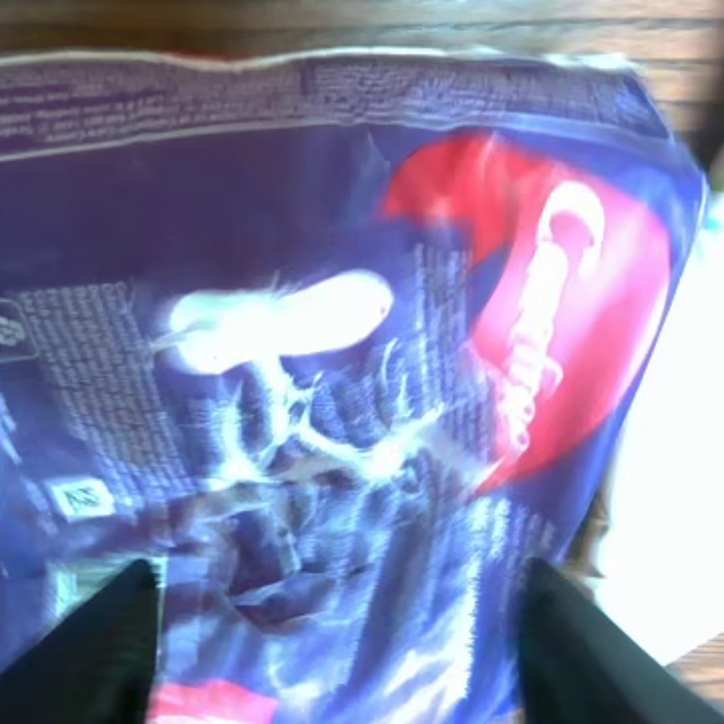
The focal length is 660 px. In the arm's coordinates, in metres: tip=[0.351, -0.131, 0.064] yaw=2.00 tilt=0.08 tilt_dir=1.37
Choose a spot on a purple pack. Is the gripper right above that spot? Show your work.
Purple pack: pixel (256, 292)
Going straight down, the gripper lands at: (319, 550)
Offset right in the image ≈ -0.007 m
Offset up in the image ≈ 0.044 m
Image right, in the arm's axes = (cos(yaw), sin(yaw)) = (cos(2.00), sin(2.00)) = (-0.416, 0.909)
Image up, in the arm's axes = (-sin(yaw), cos(yaw)) = (-0.909, -0.416)
Move = offset right · image right + offset up · image up = -0.007 · (-0.416, 0.909) + 0.044 · (-0.909, -0.416) = (-0.037, -0.025) m
Target = tip + move = (0.351, -0.131) + (-0.037, -0.025) = (0.314, -0.156) m
Length of the move = √((-0.037)² + (-0.025)²) = 0.045 m
Lined up (within 0.02 m)? 0.045 ≥ 0.02, so no
